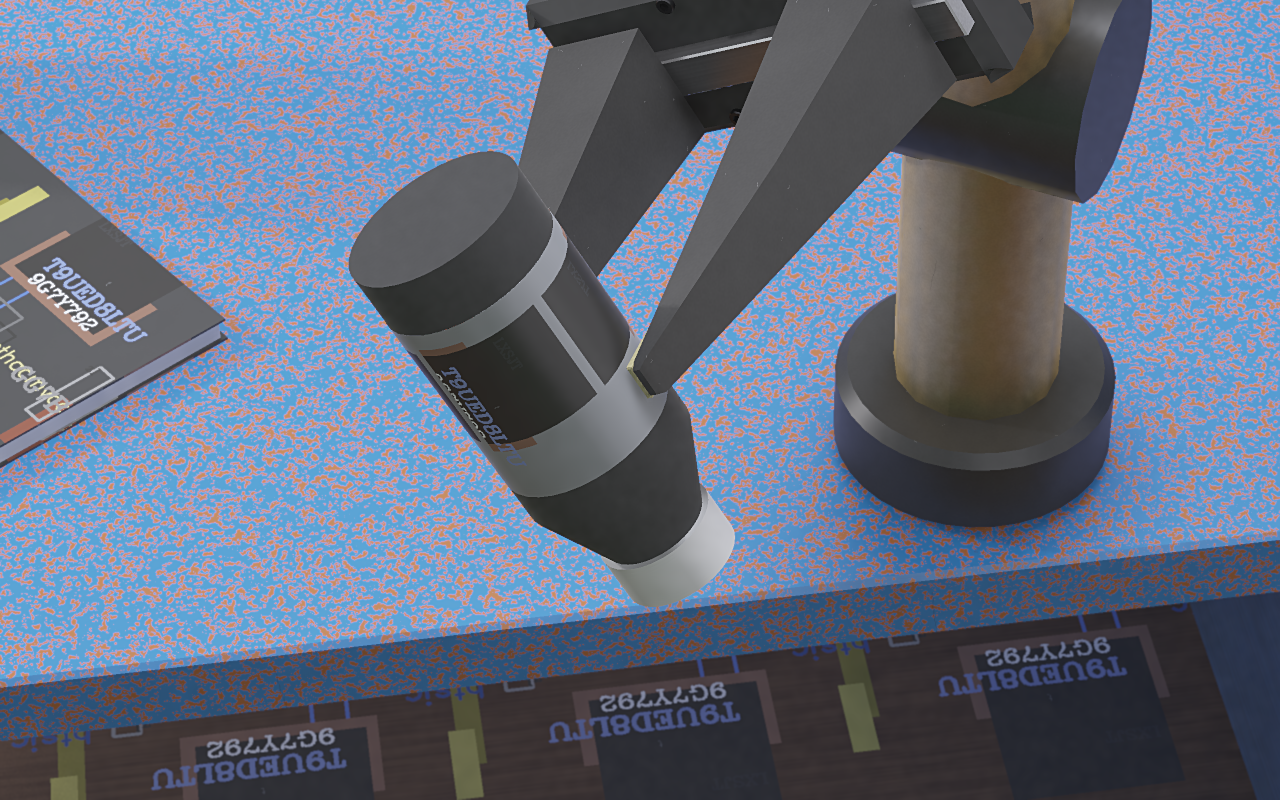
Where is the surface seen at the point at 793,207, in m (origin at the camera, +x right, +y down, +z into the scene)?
(0.036, -0.045, 0.839)

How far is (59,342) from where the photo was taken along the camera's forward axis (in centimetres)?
126.1

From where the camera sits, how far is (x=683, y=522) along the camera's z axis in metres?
0.837

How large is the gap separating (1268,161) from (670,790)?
88.2cm

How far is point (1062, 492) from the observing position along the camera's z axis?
3.926 feet

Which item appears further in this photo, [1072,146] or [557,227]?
[1072,146]

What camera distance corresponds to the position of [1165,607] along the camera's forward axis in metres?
2.226

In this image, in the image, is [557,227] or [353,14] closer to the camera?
[557,227]

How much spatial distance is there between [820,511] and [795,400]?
0.055m

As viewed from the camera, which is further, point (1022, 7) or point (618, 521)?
point (1022, 7)

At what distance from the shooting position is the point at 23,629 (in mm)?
1175

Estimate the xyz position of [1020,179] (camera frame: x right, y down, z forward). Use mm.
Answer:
(118, -68, 1104)

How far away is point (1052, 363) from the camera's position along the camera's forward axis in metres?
1.191

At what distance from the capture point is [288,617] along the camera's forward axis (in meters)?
1.177

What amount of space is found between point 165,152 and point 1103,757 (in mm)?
963

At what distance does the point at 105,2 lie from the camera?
141.9 cm

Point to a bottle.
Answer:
(542, 372)

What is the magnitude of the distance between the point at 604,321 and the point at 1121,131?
367 mm
